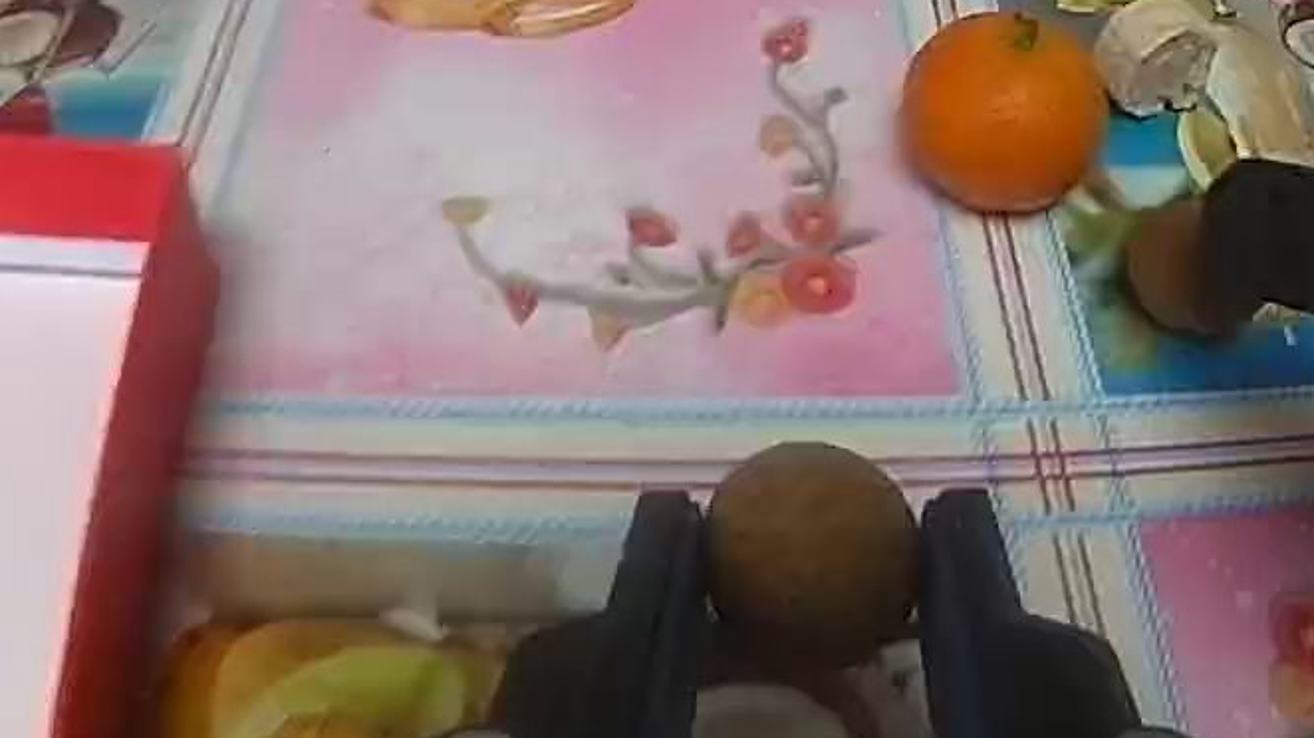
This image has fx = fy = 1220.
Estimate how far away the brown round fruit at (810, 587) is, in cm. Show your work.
Actual span ≈ 2.2 cm
Endpoints: (810, 443), (810, 669)
Span in the image = 669 - 443 = 226 px
Depth = focal length * actual span / span in the image = 1220 * 2.2 / 226 = 11.9 cm
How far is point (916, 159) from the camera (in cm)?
21.8
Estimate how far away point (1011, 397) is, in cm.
18.5
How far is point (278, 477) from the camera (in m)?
0.162
